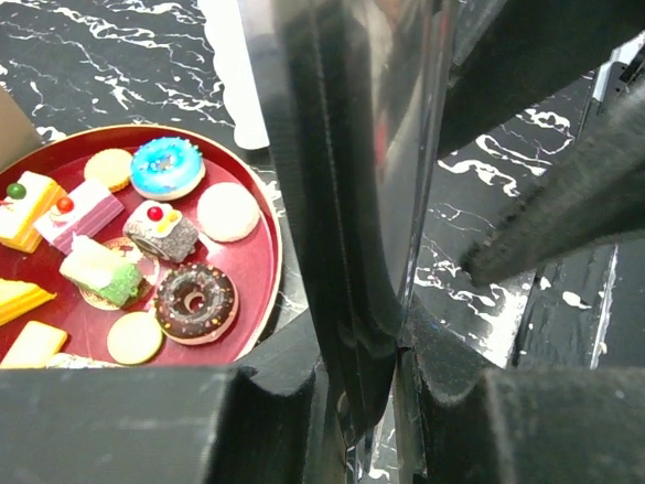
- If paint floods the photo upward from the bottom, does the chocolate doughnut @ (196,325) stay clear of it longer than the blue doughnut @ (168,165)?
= no
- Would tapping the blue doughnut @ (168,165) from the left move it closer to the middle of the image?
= yes
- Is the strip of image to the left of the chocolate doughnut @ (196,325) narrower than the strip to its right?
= yes
